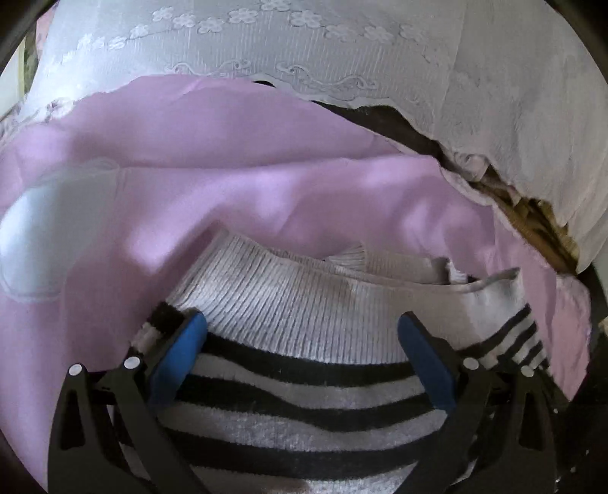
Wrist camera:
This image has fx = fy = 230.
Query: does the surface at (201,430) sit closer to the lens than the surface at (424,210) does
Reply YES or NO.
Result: YES.
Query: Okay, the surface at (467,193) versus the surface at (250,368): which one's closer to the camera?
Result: The surface at (250,368).
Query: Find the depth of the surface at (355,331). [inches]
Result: 5.1 inches.
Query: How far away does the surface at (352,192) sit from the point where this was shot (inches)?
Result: 8.4 inches.
